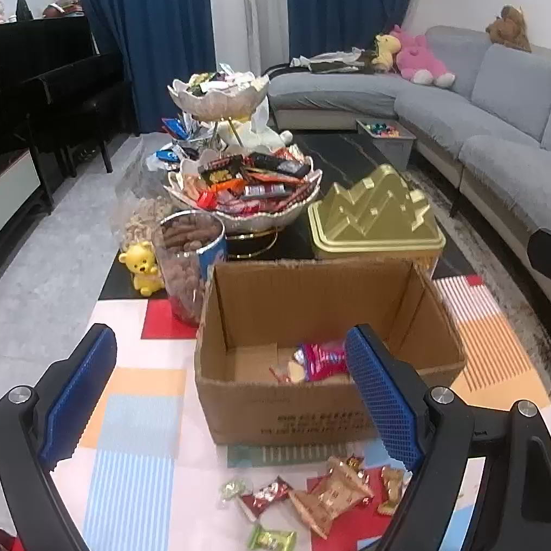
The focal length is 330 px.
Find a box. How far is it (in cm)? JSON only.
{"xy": [262, 308], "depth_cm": 37.9}
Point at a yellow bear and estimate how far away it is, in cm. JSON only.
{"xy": [139, 259], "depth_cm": 50.5}
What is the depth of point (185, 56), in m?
2.282
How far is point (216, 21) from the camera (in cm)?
212.0
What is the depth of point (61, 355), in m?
0.911
